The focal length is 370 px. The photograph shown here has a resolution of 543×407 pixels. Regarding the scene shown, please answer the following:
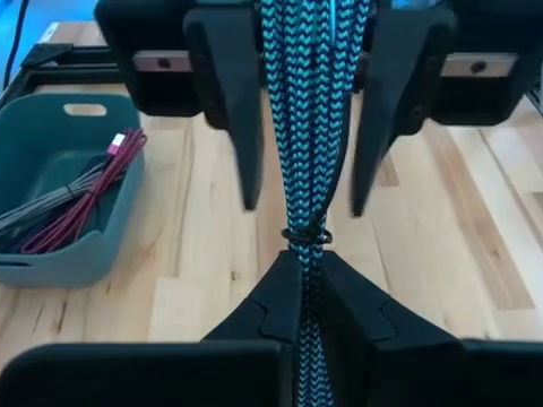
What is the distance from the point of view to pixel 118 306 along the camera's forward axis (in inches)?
13.08

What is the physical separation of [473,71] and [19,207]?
0.407m

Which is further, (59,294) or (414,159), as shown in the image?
(414,159)

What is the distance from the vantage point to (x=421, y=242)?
374 millimetres

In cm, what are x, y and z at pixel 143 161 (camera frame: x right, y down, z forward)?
(-14.9, -4.9, 42.6)

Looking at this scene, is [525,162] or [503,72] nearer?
[503,72]

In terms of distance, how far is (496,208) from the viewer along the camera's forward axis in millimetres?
399

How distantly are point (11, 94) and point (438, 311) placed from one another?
599 millimetres

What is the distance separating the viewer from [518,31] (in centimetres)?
13.3

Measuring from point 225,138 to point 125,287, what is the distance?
221mm

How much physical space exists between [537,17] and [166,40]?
136mm

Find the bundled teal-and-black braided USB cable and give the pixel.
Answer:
[300,135]

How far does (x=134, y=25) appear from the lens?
0.141 m

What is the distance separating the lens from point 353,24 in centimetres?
8.6

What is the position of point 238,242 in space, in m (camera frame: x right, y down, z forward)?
(-0.034, 0.040, 0.375)

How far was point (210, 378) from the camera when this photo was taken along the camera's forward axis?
36 millimetres

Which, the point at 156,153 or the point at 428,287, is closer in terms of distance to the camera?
the point at 428,287

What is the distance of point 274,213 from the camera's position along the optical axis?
0.398 metres
